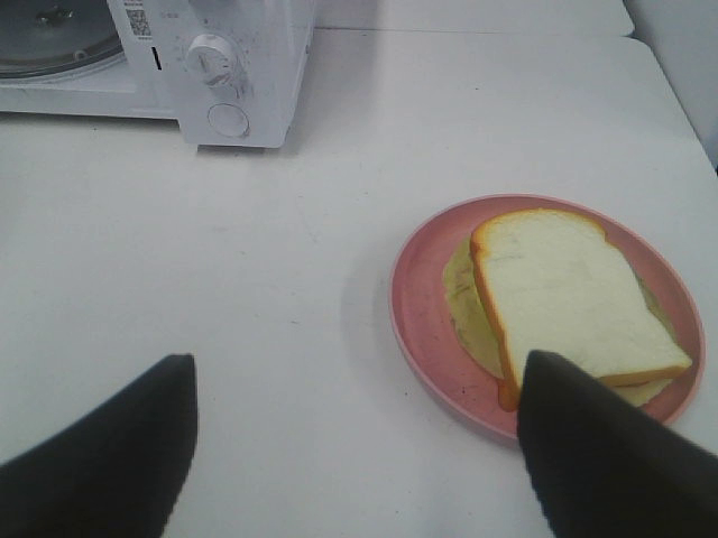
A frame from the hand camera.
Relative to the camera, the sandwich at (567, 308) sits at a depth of 36 cm.
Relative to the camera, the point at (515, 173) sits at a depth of 52 cm.
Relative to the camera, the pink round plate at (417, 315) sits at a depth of 41 cm.
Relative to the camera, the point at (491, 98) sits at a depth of 60 cm.
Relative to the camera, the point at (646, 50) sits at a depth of 66 cm.
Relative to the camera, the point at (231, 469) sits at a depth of 35 cm.
